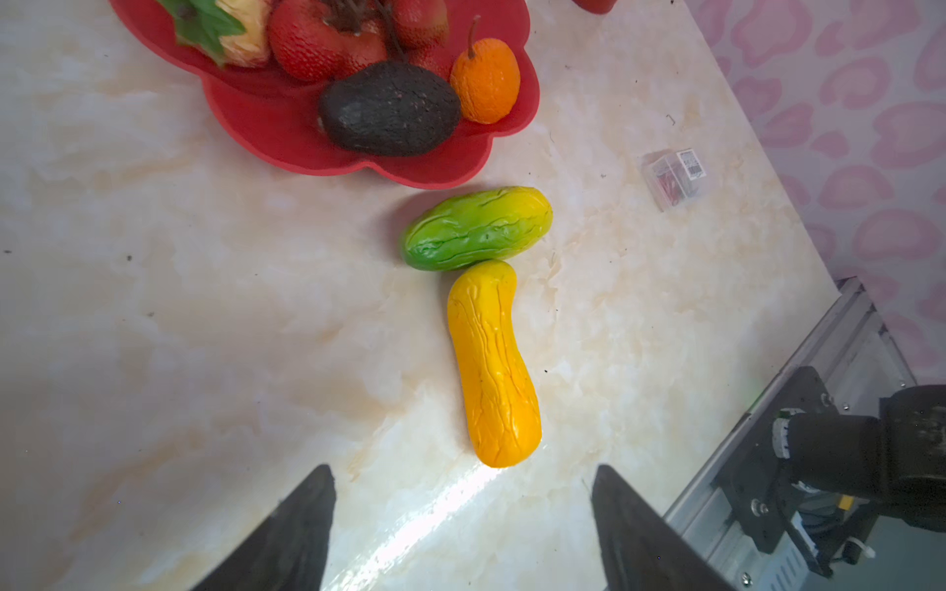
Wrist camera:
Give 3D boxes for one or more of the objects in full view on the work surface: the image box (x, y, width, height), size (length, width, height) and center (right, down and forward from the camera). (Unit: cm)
1. yellow squash: [447, 261, 94, 207]; [11.2, 3.8, 4.3]; [0.8, 4.1, 21.4] cm

